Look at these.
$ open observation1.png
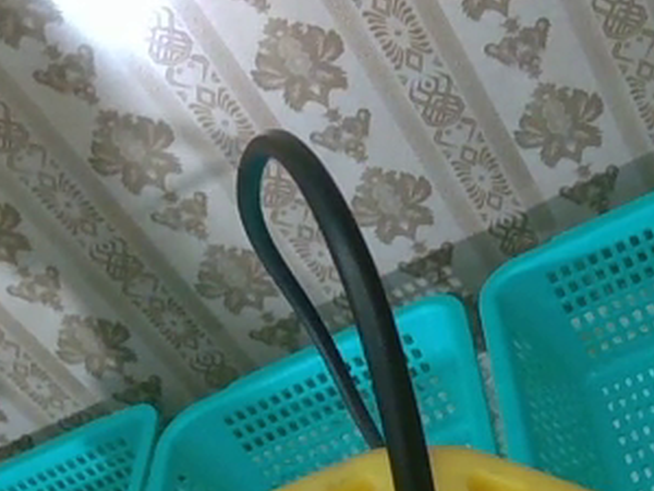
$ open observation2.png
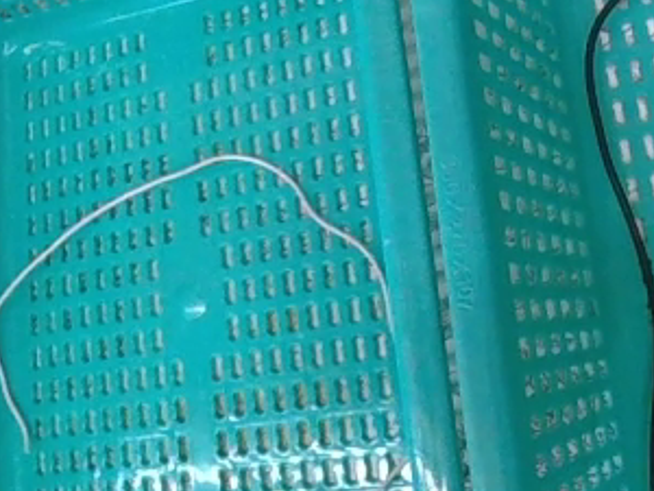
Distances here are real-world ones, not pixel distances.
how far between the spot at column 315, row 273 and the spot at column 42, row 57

178 millimeters

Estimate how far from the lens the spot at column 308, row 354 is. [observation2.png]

352 millimeters

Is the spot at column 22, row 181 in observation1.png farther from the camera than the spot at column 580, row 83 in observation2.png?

yes

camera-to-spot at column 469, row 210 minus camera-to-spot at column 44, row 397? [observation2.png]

-170 millimeters

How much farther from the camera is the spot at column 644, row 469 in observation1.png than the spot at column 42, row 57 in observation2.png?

136 millimeters

